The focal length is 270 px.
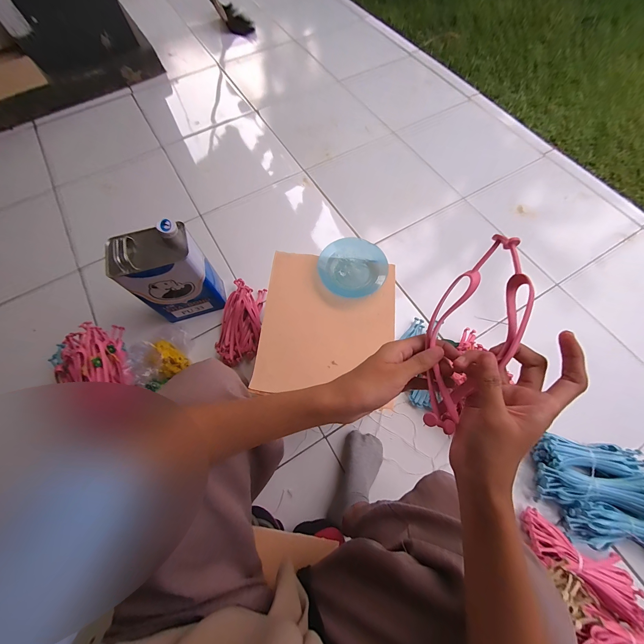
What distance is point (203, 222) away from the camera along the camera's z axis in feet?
2.880

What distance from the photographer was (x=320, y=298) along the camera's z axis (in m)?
0.516

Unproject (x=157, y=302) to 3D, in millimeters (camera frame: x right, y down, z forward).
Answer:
(-386, -47, 643)

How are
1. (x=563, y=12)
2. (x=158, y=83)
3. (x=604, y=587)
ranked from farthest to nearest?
(x=563, y=12) → (x=158, y=83) → (x=604, y=587)

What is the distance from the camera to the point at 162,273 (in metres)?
0.565

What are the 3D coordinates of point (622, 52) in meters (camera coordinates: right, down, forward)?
(1.676, -1.501, 1.522)

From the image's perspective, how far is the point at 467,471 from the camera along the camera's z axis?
0.224 metres

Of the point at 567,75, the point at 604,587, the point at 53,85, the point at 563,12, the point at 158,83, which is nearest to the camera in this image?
the point at 604,587

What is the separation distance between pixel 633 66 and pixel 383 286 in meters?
2.292

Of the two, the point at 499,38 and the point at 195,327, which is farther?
the point at 499,38

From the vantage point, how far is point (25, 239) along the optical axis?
101.2 centimetres

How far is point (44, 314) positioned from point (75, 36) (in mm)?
1013

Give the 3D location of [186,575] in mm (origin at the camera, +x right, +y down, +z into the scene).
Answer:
(-153, 286, 308)

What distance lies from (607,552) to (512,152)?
1127 millimetres

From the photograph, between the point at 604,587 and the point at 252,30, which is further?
the point at 252,30

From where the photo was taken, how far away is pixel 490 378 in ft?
0.731

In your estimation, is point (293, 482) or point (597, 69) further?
point (597, 69)

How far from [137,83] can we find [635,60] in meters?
2.549

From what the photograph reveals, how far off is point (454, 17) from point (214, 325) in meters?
2.307

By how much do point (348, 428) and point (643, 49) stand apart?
8.600 feet

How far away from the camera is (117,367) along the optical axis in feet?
1.981

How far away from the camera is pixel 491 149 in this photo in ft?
3.177

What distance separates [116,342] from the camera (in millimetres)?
624
